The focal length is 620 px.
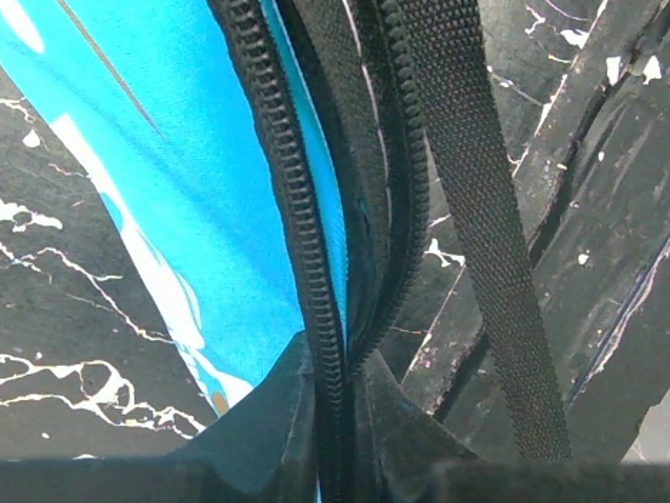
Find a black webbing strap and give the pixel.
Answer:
[479,200]

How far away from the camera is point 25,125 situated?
0.243m

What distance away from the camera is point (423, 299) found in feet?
0.993

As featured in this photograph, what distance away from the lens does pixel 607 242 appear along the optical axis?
320 millimetres

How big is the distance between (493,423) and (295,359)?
239 millimetres

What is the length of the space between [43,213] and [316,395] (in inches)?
7.48

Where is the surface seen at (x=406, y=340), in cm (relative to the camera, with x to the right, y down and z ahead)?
(3.6, 4.5, 30.7)

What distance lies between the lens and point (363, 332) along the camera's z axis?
4.62 inches

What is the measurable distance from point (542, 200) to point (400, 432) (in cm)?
24.4

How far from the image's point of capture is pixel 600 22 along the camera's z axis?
287mm

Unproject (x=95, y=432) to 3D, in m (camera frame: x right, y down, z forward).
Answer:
(-0.110, 0.083, 0.282)

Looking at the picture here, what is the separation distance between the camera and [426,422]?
9.2 cm

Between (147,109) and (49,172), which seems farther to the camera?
(49,172)

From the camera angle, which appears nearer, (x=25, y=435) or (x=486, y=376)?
(x=25, y=435)

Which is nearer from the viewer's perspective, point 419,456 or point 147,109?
point 419,456

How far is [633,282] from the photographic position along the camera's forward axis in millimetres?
329

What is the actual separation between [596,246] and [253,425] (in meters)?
0.274

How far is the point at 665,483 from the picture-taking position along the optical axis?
0.032 m
